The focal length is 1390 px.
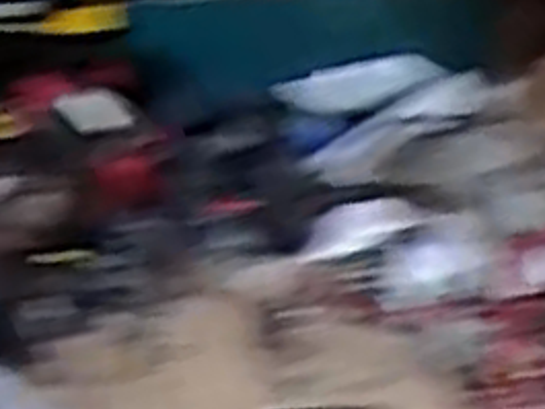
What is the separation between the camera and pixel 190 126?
851 mm

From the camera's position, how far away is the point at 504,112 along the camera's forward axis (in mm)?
852

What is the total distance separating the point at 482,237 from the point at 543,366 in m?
0.09

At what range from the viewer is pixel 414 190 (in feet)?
2.75

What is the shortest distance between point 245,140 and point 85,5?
0.414ft

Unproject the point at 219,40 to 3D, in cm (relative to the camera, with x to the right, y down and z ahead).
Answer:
(-3.1, -9.7, 81.9)

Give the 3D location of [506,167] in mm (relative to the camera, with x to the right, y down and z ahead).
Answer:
(141, -22, 828)

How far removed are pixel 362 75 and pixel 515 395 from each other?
0.21 meters

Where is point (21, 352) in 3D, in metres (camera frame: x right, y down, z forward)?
(-0.146, 0.086, 0.826)

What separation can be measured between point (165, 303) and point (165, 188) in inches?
2.70

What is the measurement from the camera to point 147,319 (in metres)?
0.84

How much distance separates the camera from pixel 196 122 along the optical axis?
0.85m

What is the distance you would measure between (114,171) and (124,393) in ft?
0.44

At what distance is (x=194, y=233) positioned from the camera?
816mm

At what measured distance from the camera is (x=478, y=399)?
790 mm

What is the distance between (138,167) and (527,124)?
237 millimetres

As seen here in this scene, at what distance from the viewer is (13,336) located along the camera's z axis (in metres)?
0.83

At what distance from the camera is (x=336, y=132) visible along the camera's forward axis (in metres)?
0.85
